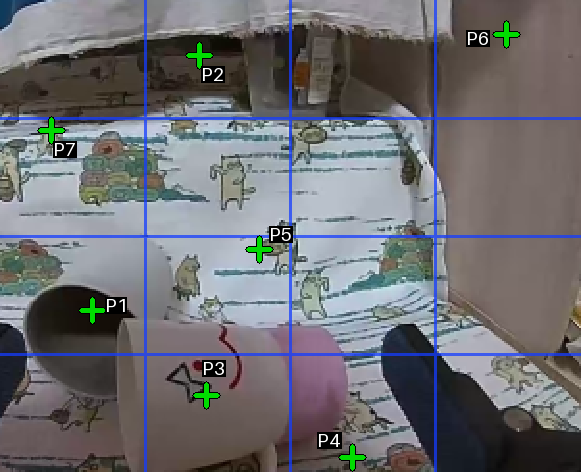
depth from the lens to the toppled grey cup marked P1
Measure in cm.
It's about 28.2 centimetres away.
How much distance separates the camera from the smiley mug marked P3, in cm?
It's roughly 16.7 centimetres from the lens.
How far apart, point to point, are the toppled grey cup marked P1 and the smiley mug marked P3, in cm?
Just about 15.6 centimetres.
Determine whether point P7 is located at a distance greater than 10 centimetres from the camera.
yes
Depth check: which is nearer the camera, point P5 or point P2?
I'd say point P5.
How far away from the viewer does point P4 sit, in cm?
Depth: 21.4 centimetres.
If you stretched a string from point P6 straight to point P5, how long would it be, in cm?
It comes to 29.1 centimetres.
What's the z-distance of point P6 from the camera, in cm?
Maybe 29.1 centimetres.
